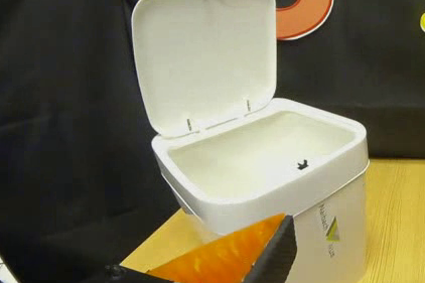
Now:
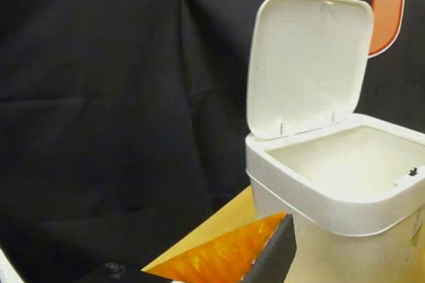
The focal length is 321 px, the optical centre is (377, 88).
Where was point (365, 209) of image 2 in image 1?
[243, 207]
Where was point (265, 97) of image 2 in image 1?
[164, 96]
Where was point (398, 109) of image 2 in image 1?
[347, 84]
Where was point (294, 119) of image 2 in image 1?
[203, 113]
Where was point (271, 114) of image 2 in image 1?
[176, 111]
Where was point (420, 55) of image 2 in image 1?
[359, 25]
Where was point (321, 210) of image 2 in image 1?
[203, 210]
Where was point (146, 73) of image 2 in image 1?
[103, 80]
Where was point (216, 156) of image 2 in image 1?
hidden
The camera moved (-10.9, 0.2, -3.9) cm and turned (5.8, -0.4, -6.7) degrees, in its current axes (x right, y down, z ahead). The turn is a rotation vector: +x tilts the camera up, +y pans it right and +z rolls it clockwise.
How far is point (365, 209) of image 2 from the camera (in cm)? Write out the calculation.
Match in image 1: (243, 207)
Lens distortion: too large to triangulate
Estimated depth ≈ 24.4 cm
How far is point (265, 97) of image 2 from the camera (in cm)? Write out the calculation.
Match in image 1: (164, 96)
Lens distortion: too large to triangulate
Estimated depth ≈ 33.4 cm
